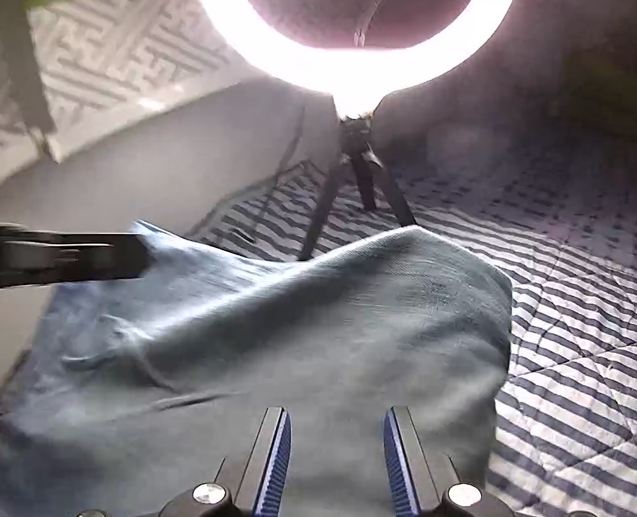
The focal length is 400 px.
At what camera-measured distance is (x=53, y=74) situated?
287 millimetres

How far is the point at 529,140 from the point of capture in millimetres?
722

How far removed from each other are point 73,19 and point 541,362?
0.53 metres

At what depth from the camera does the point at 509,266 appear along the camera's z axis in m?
0.41

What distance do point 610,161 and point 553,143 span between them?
0.13m

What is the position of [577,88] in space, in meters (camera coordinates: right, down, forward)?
(0.667, -0.471, 0.831)

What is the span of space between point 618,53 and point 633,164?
0.38 metres

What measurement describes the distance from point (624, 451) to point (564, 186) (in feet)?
1.52

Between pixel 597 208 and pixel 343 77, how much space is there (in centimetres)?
42.4

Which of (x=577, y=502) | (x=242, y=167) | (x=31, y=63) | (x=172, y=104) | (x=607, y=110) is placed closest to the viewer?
(x=577, y=502)

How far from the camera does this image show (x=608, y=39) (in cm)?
72.5

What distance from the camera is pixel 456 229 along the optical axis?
0.48 m

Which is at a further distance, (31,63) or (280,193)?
(280,193)

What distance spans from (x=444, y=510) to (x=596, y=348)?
32.0 centimetres

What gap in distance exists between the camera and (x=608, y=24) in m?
0.72

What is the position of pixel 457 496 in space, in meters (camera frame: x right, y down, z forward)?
(0.029, 0.049, 0.069)

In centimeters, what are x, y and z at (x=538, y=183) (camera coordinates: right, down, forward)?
(34.6, -12.8, 56.5)

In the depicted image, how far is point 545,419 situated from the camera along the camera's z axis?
249 mm

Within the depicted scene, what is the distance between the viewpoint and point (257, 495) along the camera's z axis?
0.245ft

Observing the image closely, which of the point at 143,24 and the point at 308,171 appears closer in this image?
the point at 143,24

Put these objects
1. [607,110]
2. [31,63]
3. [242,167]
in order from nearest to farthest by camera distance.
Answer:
[31,63] < [242,167] < [607,110]

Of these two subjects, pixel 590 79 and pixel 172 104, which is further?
pixel 590 79

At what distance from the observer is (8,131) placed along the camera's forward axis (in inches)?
10.83
